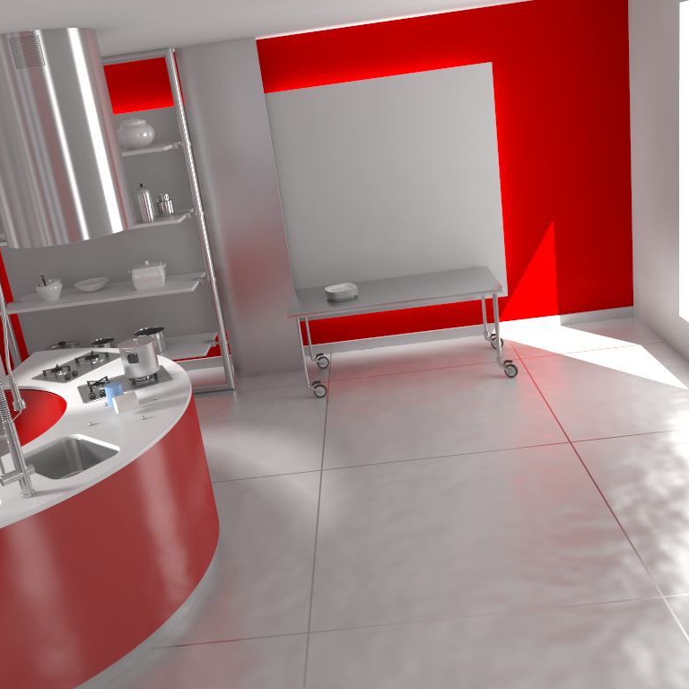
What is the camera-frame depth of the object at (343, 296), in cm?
598.8
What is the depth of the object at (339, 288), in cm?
597.6
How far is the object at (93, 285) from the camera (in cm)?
622.5
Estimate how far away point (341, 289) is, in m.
5.969
